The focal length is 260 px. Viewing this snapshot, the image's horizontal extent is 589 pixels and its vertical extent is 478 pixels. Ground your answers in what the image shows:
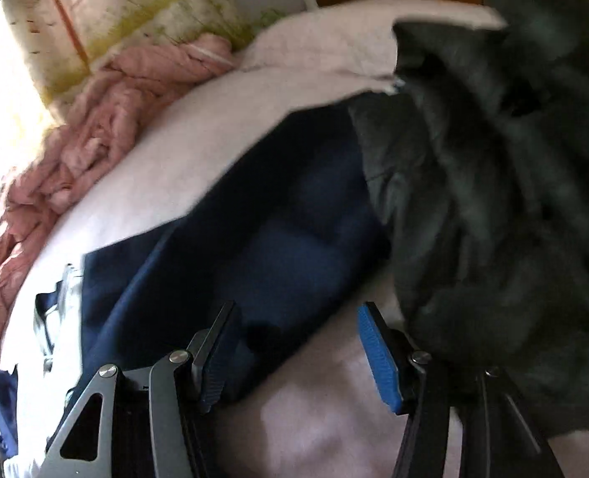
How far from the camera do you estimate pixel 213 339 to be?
3.22 inches

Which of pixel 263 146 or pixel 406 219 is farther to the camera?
pixel 263 146

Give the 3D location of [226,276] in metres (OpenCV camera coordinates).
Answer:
(-0.044, 0.025, 0.161)

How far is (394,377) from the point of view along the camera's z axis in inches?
2.50

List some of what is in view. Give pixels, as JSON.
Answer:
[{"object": "dark green padded coat", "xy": [510, 209]}]

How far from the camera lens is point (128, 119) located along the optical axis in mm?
448

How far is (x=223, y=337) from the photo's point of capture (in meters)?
0.088

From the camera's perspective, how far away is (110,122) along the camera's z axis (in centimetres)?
44.5

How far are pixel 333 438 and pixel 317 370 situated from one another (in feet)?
0.120

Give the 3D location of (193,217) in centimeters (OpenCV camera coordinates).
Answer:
(-7.2, -1.6, 17.4)

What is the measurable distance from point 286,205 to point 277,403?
12.4cm

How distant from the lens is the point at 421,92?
0.295 ft

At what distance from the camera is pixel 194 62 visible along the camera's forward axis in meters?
0.556

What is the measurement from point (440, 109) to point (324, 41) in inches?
14.80

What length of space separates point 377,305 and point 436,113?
9.8 centimetres

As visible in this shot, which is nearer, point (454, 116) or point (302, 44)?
point (454, 116)

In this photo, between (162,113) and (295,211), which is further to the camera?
(162,113)

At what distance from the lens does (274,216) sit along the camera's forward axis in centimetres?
17.4
